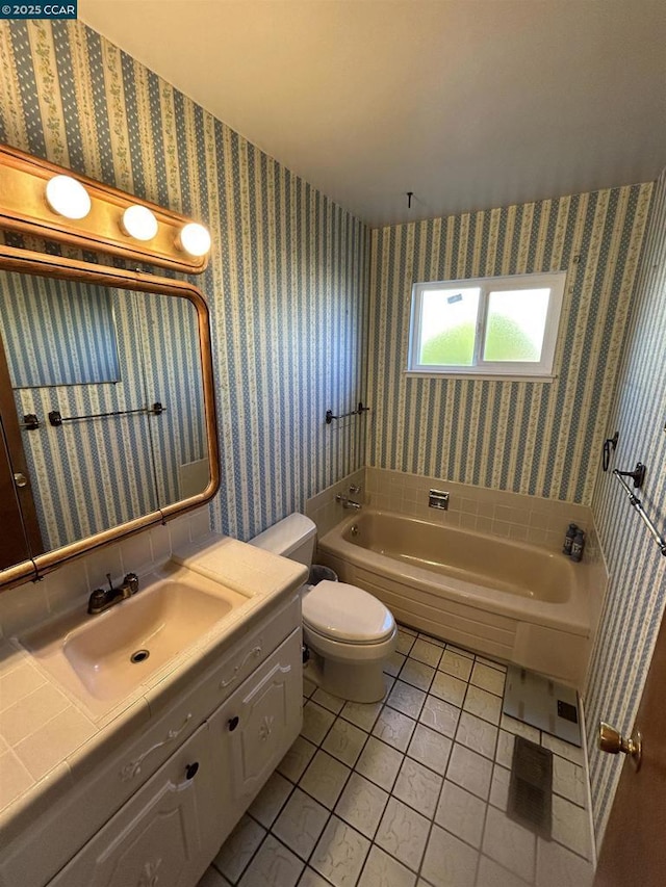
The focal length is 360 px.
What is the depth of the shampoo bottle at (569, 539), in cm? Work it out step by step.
Edges: (573, 523), (564, 554)
True span ≈ 19.4 cm
Span in the image = √((573 - 564)² + (554 - 523)²) = 32 px
Depth = focal length × true span / span in the image = 360 × 19.4 / 32 = 218.2 cm
